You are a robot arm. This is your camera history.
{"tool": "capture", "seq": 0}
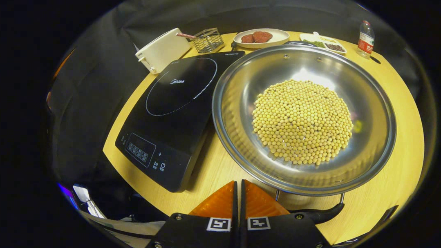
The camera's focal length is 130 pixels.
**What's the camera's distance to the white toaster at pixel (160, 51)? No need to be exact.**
roughly 400 mm

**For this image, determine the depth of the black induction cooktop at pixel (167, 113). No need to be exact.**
roughly 236 mm

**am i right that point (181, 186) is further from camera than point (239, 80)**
no

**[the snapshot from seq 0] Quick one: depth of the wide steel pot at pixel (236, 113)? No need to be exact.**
roughly 188 mm

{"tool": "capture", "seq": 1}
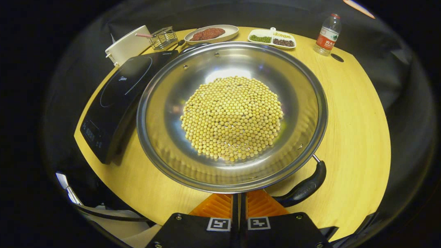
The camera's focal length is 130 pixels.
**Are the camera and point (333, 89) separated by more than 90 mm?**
yes

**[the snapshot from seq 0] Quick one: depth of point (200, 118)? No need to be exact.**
roughly 200 mm

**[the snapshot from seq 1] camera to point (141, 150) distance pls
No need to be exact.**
roughly 221 mm

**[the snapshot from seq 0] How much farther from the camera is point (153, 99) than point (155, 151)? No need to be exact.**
roughly 88 mm

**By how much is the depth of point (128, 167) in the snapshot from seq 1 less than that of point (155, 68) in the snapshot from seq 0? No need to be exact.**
237 mm

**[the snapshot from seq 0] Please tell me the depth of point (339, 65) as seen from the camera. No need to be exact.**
roughly 141 mm

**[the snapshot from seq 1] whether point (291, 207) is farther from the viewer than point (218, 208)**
yes

